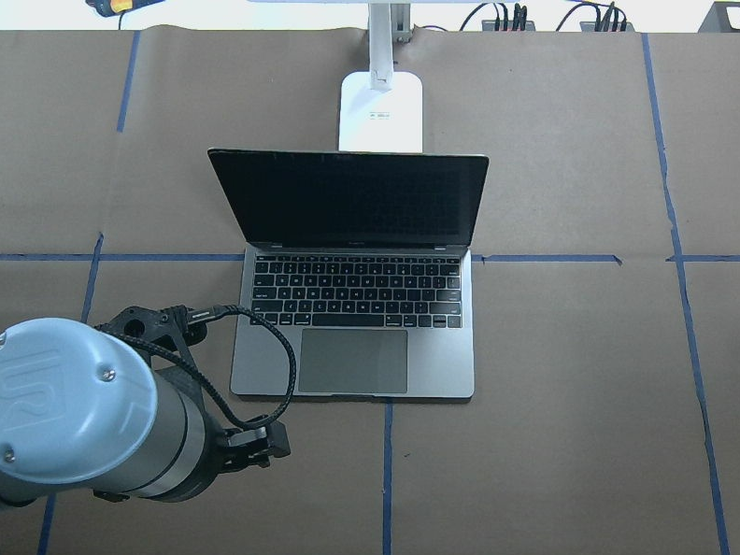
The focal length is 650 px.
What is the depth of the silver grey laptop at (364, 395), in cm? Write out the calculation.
Real span ≈ 27.6 cm
Endpoints: (254, 397), (473, 393)
Span in the image = √((473 − 254)² + (397 − 393)²) = 219 px
Distance = focal length × real span / span in the image = 650 × 27.6 / 219 = 81.9 cm
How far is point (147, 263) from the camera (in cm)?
89.1
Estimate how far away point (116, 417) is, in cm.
31.0
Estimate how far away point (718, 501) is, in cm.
78.8
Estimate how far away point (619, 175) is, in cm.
94.7
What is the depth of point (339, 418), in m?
0.819
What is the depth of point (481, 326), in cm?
86.6
